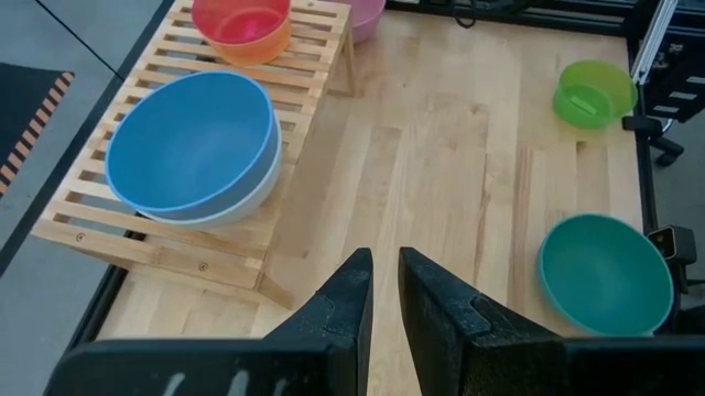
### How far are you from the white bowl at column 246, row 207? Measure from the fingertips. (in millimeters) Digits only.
224

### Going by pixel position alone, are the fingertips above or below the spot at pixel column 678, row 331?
above

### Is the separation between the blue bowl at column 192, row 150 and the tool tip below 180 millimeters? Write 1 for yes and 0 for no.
0

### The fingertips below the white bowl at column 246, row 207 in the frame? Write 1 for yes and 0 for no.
1

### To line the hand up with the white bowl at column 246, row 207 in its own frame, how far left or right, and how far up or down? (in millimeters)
left: 105, then down: 54

